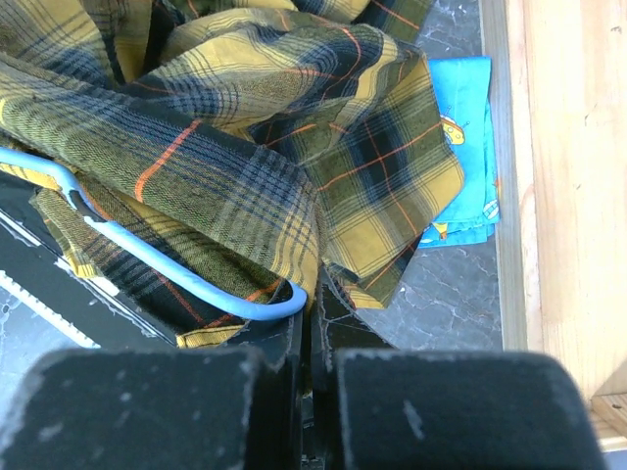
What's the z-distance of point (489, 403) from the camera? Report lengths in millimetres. 32 mm
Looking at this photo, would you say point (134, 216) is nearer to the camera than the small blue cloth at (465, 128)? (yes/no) yes
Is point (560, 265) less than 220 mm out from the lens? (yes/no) no
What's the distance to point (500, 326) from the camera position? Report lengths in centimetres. 43.2 cm
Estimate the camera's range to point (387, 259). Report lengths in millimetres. 367 mm
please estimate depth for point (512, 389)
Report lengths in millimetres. 32 mm
